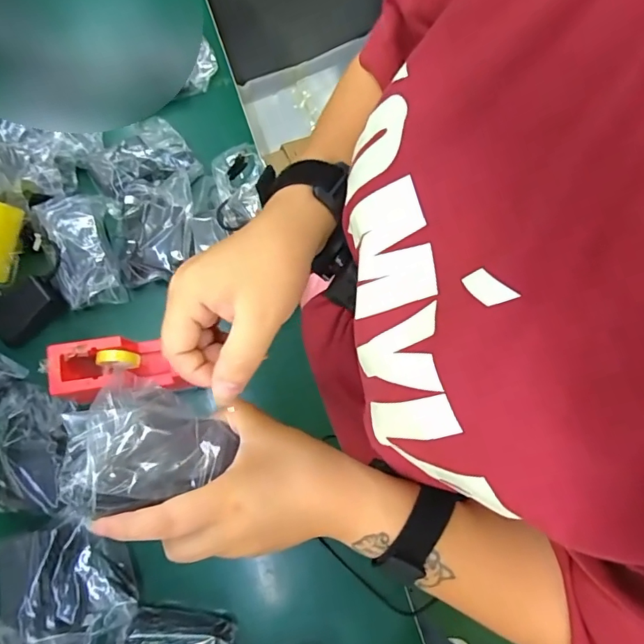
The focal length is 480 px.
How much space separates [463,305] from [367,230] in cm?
6.6

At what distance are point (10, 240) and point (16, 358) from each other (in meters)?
0.12

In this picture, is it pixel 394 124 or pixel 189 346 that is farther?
pixel 189 346

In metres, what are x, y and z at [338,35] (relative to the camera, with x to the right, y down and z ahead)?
(0.034, -0.602, 1.028)

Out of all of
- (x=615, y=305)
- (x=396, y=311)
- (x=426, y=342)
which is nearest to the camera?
(x=615, y=305)

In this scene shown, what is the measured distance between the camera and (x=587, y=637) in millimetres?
248

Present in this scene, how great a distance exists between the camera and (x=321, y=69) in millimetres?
1074

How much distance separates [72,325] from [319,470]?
0.38 m

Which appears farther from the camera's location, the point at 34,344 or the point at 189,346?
the point at 34,344

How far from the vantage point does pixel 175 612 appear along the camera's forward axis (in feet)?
1.49

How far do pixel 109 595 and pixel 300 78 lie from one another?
1025 mm

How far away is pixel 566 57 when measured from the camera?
0.17 m

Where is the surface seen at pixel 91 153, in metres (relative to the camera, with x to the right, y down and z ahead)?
(-0.267, -0.195, 0.552)

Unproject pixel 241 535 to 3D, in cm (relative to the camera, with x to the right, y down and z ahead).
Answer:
(-4.5, 12.0, 26.4)

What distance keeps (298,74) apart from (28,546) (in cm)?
100.4

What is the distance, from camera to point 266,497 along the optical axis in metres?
0.26

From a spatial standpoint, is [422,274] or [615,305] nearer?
[615,305]

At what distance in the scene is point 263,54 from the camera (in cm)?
98.3

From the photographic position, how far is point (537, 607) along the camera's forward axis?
0.887 feet

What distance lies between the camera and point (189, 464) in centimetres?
28.5

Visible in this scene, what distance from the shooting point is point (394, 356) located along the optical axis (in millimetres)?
220

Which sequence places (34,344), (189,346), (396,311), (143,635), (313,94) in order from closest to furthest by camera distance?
(396,311), (189,346), (143,635), (34,344), (313,94)

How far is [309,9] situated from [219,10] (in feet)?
0.63
